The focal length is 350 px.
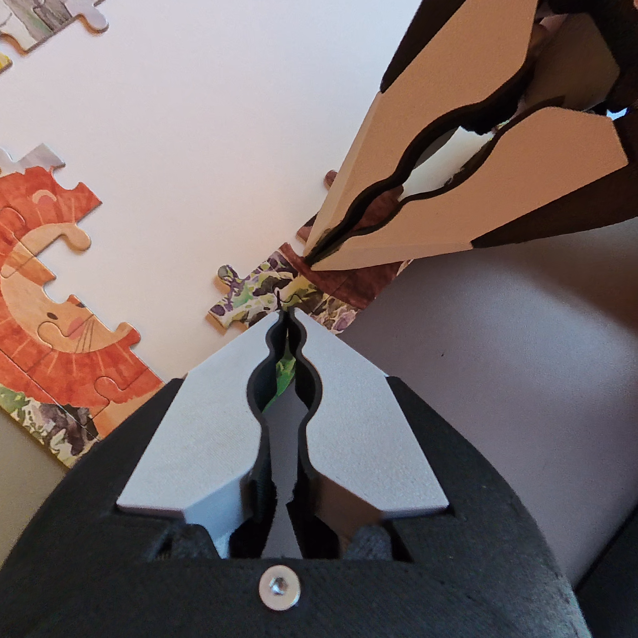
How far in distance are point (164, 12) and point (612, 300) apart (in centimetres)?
26.1

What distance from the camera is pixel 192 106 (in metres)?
0.156

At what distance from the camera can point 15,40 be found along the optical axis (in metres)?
0.139

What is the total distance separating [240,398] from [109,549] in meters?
0.041

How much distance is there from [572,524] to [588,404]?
2.44 inches

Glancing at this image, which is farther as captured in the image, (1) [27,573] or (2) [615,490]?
(2) [615,490]

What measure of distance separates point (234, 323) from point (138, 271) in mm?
45

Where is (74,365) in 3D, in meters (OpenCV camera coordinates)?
(-0.100, 0.019, 0.132)

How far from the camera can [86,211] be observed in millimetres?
139

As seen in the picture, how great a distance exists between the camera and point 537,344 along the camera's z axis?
0.191 meters

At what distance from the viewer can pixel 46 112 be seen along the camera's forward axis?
14.1cm

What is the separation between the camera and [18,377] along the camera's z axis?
0.413 feet

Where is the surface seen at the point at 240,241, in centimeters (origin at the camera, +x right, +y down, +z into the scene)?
(-3.6, -3.3, 15.5)

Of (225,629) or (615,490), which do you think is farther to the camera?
(615,490)

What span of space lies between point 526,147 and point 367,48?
0.113m

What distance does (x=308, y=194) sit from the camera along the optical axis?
166 millimetres

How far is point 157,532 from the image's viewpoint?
2.19 inches

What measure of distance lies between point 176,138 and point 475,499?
0.551ft

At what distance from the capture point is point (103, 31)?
0.490ft

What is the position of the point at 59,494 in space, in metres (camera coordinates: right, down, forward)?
(-0.050, 0.034, 0.060)
